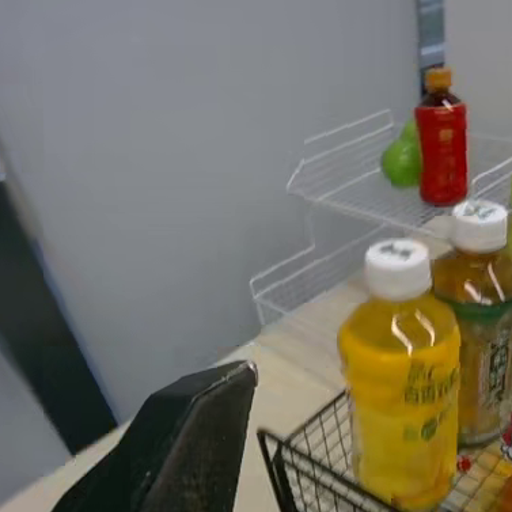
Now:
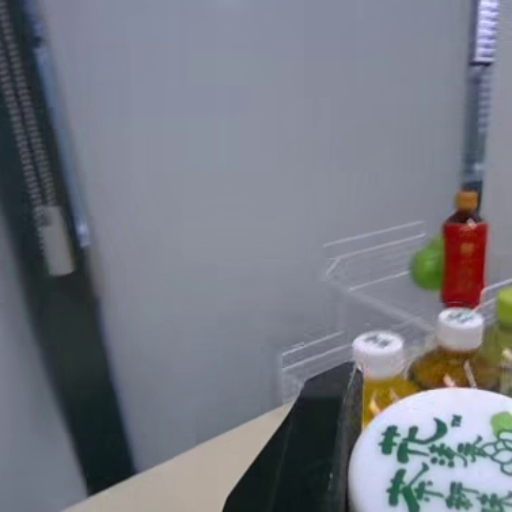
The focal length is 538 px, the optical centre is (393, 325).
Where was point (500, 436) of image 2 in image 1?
moved
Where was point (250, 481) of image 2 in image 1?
on the gripper
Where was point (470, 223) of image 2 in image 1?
[446, 105]
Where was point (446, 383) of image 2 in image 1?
[469, 293]
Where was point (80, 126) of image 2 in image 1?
out of view
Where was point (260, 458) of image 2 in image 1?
on the gripper
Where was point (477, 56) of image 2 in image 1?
out of view
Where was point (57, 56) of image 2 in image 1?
out of view
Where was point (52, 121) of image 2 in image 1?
out of view
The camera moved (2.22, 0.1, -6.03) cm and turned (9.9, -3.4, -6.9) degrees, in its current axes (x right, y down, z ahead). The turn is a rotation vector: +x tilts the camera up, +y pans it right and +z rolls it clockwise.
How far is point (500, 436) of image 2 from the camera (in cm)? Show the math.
In image 1: it moved, so can't triangulate
Depth by eye ≈ 7.3 cm
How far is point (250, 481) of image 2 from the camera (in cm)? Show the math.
In image 1: it moves with the camera, so can't triangulate
Depth by eye ≈ 6.5 cm
